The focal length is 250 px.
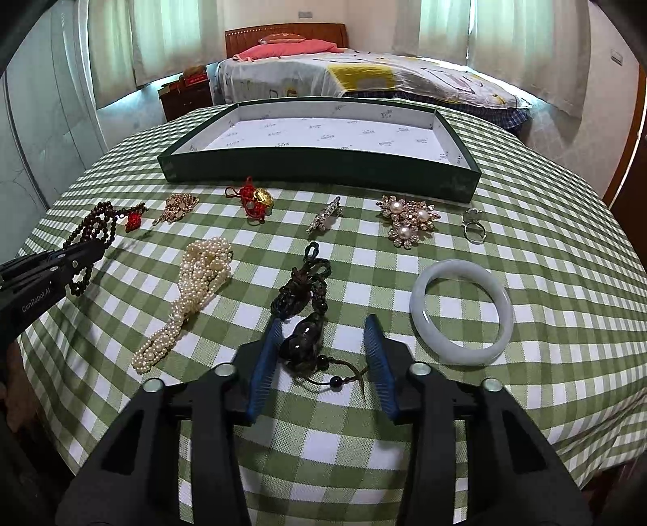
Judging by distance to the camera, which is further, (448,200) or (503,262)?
(448,200)

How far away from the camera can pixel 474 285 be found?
0.144 m

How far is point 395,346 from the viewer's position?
0.088 m

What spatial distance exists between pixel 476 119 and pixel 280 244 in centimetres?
61.1

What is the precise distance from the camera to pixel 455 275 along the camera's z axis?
150mm

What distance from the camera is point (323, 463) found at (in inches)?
3.18

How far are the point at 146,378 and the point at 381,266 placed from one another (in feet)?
0.534

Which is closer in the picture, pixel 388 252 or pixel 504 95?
pixel 388 252

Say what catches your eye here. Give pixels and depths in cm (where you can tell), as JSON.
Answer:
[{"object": "pearls", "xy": [194, 283], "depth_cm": 13.9}, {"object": "dark pendant cord", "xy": [301, 300]}]

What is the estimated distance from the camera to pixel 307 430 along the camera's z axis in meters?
0.093

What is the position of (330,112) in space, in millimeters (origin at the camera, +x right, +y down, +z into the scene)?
(12, -235, 346)

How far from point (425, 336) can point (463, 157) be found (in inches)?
7.74

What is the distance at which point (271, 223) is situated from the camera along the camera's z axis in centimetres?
18.7

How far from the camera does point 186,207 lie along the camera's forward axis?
0.205m

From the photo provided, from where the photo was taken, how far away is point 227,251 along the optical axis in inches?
6.28

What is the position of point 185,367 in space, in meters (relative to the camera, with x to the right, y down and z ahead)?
(-0.076, 0.059, 0.113)

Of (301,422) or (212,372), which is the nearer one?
(212,372)

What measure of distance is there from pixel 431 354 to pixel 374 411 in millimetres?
43
